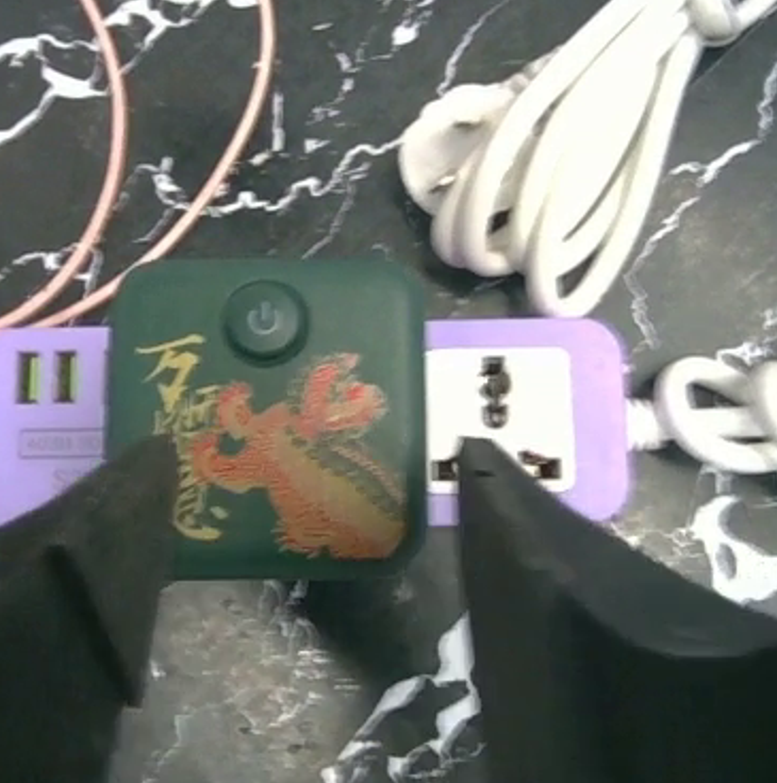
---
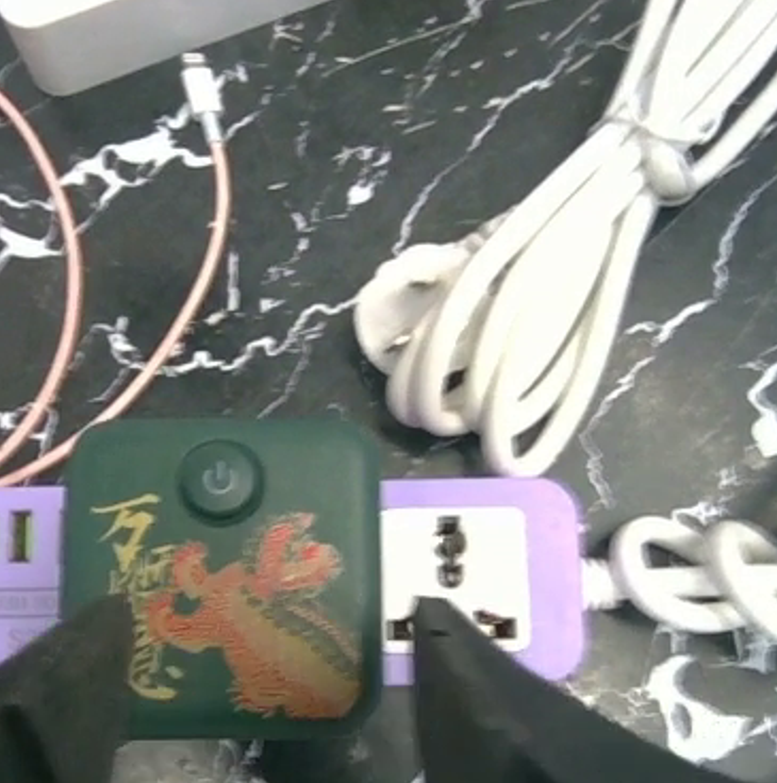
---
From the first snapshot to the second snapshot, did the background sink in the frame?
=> yes
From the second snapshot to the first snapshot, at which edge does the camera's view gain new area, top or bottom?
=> bottom
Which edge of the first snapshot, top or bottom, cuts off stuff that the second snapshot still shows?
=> top
